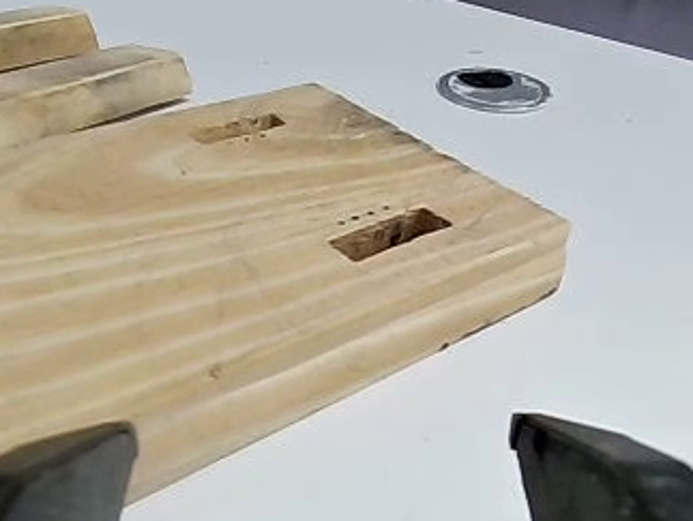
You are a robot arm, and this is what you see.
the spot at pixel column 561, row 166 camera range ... 28 centimeters
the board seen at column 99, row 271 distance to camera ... 18 centimeters
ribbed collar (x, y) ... not visible
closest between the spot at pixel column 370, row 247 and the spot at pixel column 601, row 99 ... the spot at pixel column 370, row 247
